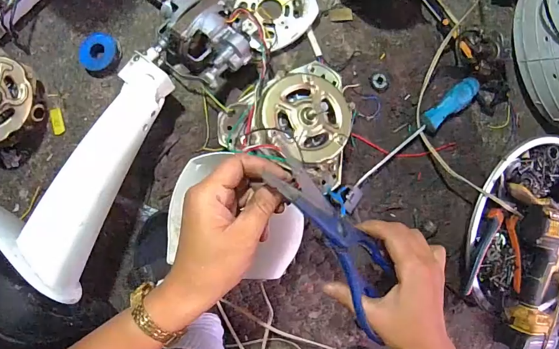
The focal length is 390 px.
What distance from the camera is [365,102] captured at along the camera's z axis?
1.715 ft

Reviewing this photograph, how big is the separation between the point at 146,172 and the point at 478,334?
0.65 meters

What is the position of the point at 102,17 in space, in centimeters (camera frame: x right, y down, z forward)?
(-24.9, -23.6, 48.2)

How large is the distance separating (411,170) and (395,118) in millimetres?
81

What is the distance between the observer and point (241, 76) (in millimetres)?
523

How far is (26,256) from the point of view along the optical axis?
0.34 m

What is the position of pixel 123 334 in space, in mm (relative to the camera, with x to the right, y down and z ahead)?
(-124, 126, 269)

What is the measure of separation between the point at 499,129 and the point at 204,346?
21.76 inches

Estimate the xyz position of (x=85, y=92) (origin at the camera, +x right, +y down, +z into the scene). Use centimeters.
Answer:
(-27.4, -12.4, 49.3)

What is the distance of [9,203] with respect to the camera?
19.41 inches

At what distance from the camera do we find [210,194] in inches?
10.80

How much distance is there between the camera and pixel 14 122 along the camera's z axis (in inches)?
15.65

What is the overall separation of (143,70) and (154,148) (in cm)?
13.5

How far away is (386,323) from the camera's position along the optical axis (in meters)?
0.31

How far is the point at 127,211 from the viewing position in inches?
20.76

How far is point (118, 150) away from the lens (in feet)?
1.27
